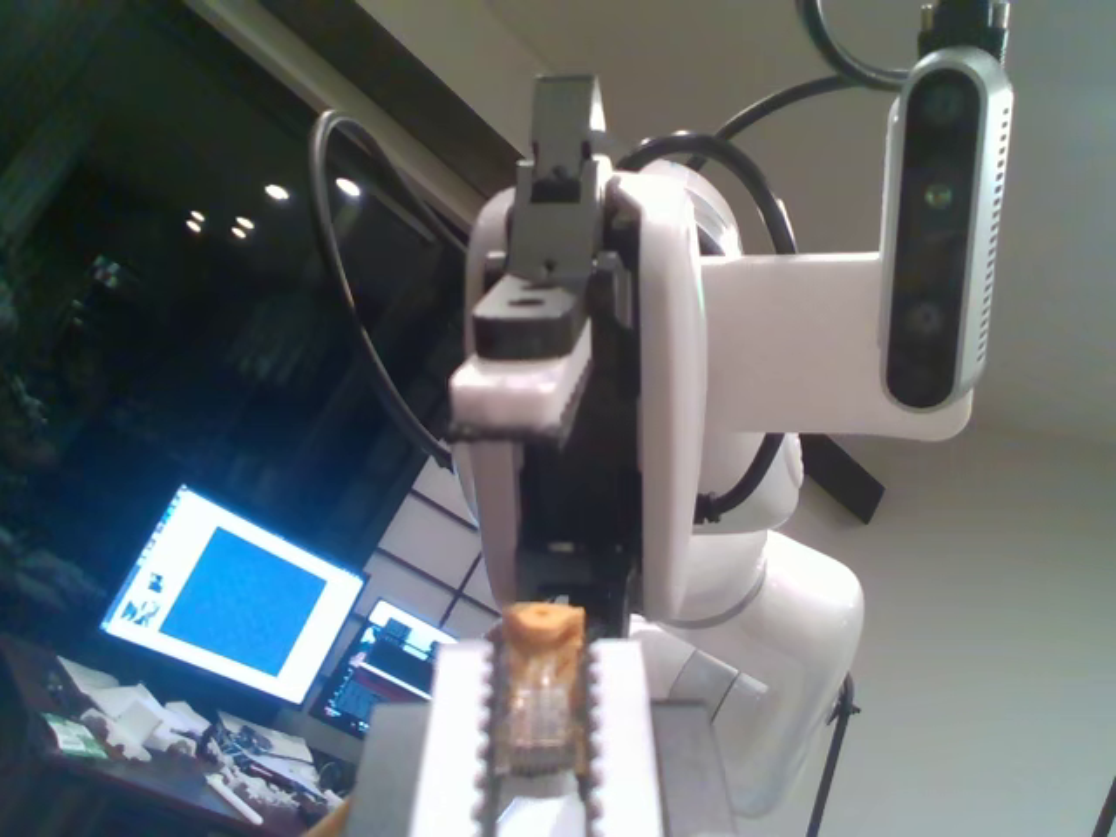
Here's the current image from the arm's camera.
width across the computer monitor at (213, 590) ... 0.28 m
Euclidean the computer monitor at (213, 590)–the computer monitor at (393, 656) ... 0.58 m
